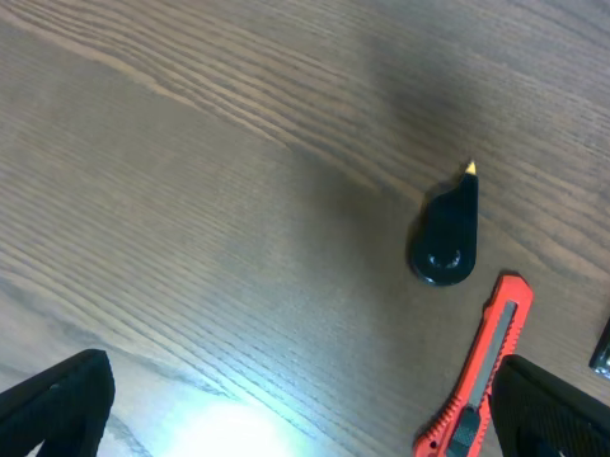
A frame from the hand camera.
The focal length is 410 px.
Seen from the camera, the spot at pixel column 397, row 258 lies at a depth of 12 inches.
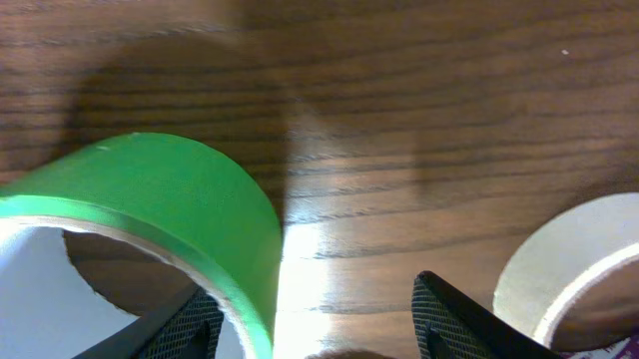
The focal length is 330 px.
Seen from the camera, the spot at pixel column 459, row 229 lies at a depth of 5 inches.
